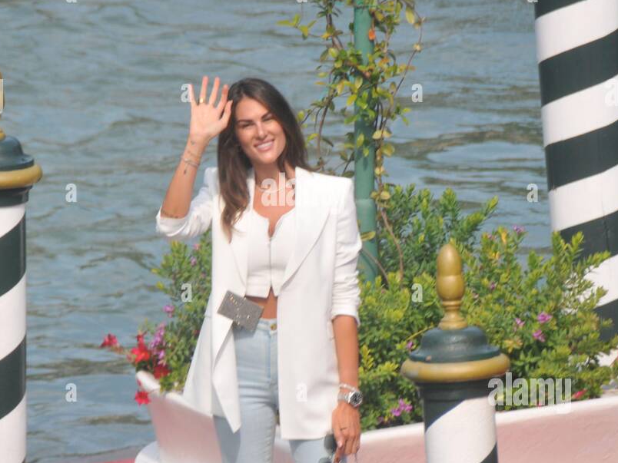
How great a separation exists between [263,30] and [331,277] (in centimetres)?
2398

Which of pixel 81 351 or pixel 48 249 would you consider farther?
pixel 48 249

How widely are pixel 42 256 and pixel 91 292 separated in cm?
170

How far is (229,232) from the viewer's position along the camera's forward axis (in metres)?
8.08

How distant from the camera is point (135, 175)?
24981 mm

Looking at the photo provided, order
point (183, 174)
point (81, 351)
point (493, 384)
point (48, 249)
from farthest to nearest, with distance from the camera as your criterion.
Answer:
point (48, 249) → point (81, 351) → point (493, 384) → point (183, 174)

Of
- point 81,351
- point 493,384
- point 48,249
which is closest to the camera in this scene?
point 493,384

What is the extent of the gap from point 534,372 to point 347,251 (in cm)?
222

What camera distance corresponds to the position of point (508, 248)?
34.6 feet

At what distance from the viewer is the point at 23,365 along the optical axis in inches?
296

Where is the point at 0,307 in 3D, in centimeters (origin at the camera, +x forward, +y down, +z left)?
(731, 20, 81)

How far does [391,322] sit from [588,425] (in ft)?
2.77

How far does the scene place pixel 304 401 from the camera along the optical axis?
25.5ft

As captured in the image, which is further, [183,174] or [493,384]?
[493,384]

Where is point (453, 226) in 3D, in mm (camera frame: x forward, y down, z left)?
(11236, -19, -585)

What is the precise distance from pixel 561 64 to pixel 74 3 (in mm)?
22054

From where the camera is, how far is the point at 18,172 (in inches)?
285

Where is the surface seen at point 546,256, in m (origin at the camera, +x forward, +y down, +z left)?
(19.80, 0.18, -1.70)

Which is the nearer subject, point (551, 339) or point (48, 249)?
point (551, 339)

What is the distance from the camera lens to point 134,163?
83.6 feet

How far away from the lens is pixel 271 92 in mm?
8062

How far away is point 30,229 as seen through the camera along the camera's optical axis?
22.4 meters

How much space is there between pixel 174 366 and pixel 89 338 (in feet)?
25.0
